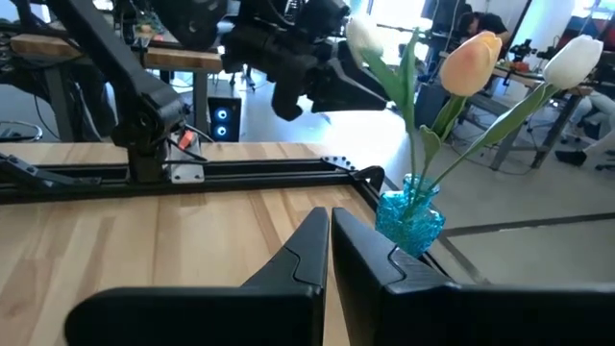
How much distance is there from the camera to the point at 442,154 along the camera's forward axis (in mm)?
2997

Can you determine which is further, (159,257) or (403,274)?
(159,257)

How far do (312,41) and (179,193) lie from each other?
320 millimetres

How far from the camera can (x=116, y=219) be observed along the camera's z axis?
431 mm

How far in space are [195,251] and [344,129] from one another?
115.09 inches

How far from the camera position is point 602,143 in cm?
320.3

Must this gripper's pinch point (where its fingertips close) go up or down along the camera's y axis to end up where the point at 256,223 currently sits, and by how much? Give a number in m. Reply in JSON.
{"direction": "down", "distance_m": 0.062}

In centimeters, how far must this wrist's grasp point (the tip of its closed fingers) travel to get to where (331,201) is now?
44.8

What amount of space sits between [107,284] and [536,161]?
12.075 ft

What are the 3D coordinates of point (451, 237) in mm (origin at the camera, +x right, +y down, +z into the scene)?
(887, 416, 1899)

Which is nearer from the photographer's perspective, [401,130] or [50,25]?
[50,25]

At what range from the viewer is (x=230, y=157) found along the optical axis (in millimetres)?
626

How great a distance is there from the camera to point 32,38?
1.179 meters

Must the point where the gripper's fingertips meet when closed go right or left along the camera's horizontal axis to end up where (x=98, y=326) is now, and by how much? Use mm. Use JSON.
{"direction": "left", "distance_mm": 33}

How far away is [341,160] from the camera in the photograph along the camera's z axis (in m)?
0.642

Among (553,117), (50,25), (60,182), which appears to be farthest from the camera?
(553,117)

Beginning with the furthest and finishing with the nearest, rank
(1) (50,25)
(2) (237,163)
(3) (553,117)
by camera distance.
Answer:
(3) (553,117) > (1) (50,25) > (2) (237,163)

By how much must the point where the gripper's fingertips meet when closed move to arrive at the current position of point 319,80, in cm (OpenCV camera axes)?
(0.4, -11.1, 21.4)

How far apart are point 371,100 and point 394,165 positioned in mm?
2423

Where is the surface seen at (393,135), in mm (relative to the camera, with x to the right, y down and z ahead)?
(919, -353, 3279)

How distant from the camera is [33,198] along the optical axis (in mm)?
430

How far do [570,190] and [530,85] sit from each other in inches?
40.35

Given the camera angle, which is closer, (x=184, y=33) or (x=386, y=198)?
(x=184, y=33)

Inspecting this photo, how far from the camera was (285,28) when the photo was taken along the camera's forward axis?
0.354 m

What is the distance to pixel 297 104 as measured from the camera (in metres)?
0.306

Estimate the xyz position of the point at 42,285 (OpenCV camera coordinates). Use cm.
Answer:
(-28.0, 12.4, 32.9)

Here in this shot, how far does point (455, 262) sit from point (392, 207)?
5.042 feet
